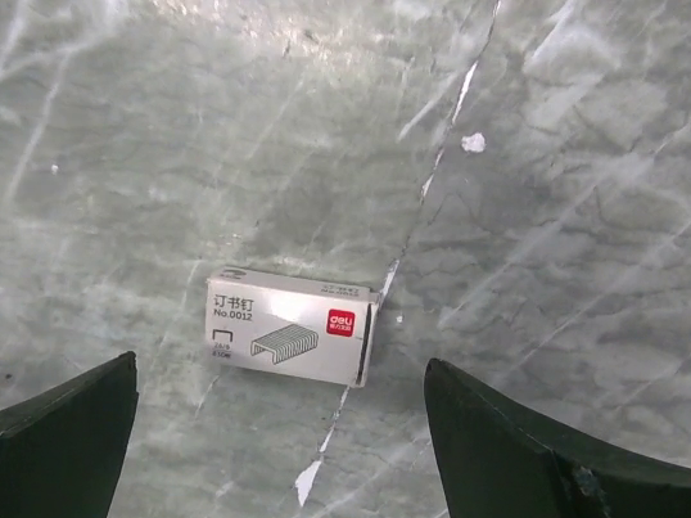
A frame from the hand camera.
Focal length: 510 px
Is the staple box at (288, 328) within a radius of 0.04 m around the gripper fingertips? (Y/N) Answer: Y
